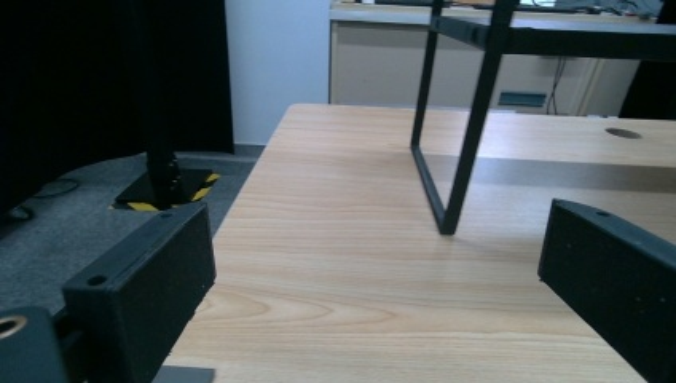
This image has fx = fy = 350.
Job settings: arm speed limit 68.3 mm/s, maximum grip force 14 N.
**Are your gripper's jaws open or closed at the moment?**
Wide open

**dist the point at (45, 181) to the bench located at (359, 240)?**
164 cm.

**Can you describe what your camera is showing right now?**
Between two dark gripper jaws there is a light wood-grain tabletop with a black metal-framed stand on it, with a grey floor and black curtain to the left and a pale counter in the background.

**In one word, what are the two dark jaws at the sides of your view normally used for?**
Gripping

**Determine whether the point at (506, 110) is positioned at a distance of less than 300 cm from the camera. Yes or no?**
Yes.

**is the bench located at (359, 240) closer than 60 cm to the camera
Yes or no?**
Yes.

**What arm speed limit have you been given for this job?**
68.3 mm/s

